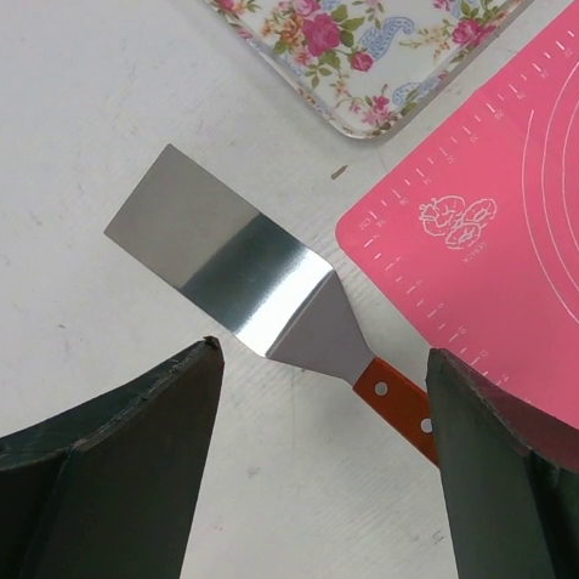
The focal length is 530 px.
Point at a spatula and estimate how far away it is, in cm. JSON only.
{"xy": [261, 284], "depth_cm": 32.6}
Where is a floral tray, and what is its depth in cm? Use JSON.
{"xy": [365, 54], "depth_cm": 32.1}
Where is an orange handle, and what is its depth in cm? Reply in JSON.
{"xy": [397, 399], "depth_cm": 26.4}
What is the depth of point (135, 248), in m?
0.332
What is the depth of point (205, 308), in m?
0.328
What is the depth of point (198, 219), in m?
0.329
